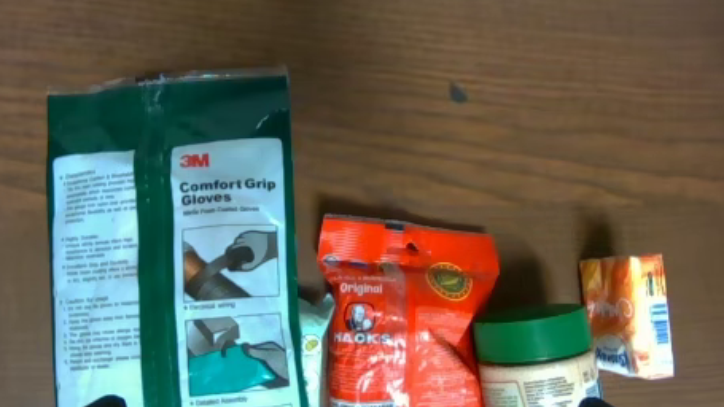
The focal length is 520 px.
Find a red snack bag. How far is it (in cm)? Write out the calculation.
Location: (411, 274)
Edge pixels: (328, 356), (474, 356)
Span in pixels = 474 - 328 = 146 px
Real span: about 8.7 cm
Depth = focal length * real span / span in pixels = 520 * 8.7 / 146 = 31.0 cm
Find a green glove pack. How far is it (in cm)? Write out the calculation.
Location: (171, 147)
Edge pixels: (54, 317), (295, 297)
Span in pixels = sqrt((295 - 54)^2 + (317 - 297)^2) = 242 px
Real span: about 13.0 cm
Depth = focal length * real span / span in pixels = 520 * 13.0 / 242 = 27.9 cm
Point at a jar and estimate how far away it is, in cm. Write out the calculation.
Location: (535, 345)
Edge pixels: (485, 397), (596, 380)
Span in pixels = sqrt((596 - 485)^2 + (397 - 380)^2) = 112 px
Real span: about 6.1 cm
Depth = focal length * real span / span in pixels = 520 * 6.1 / 112 = 28.3 cm
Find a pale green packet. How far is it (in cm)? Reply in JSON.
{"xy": [315, 313], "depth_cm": 29.2}
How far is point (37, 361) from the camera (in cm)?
28.3
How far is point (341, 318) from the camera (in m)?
0.291
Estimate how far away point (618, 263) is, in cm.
31.8
